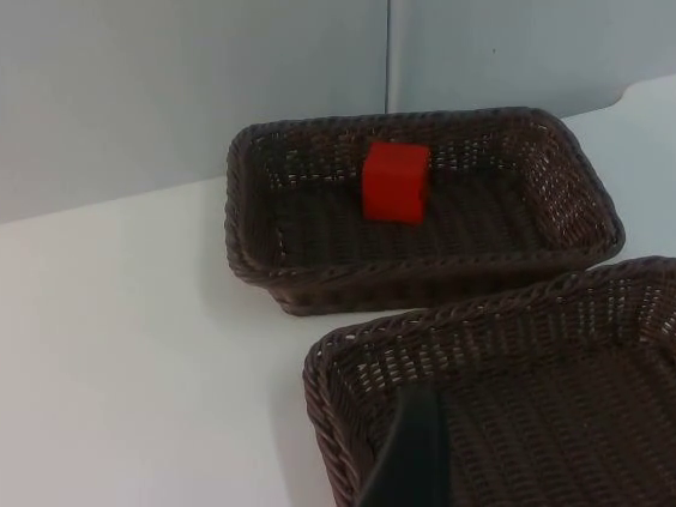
The red cube is approximately 5 centimeters in width.
